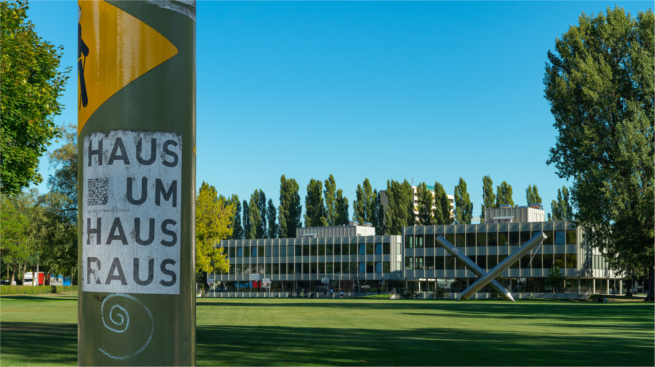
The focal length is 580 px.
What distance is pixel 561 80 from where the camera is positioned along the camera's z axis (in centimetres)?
4366

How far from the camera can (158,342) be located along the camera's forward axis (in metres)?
2.52

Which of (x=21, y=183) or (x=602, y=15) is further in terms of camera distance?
(x=602, y=15)

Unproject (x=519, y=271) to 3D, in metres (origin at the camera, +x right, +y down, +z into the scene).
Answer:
(24.53, 11.21, 74.00)

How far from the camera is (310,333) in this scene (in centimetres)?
1962

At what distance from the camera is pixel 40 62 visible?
81.5 feet

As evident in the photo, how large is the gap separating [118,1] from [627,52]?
47.7 m

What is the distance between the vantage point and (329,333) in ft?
63.7

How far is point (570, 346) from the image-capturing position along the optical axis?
51.6 ft

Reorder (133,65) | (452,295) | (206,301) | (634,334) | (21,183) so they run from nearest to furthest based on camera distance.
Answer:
(133,65), (634,334), (21,183), (206,301), (452,295)

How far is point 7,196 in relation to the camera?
25.5m

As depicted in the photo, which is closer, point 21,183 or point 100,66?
point 100,66

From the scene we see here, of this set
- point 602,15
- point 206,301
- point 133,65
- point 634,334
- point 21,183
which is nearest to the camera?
point 133,65

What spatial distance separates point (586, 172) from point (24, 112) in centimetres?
3625

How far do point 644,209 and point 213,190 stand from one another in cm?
3616

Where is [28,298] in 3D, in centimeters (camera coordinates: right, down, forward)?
(-3028, 1167, 5881)

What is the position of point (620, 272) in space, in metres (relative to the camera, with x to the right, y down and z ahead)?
(30.33, 9.23, 60.00)

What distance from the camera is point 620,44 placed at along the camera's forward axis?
43375mm

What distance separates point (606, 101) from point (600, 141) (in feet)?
9.81

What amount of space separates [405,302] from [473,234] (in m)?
26.5

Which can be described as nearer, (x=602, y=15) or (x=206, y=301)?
(x=602, y=15)

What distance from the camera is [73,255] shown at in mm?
46719

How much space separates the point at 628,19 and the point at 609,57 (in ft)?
10.2
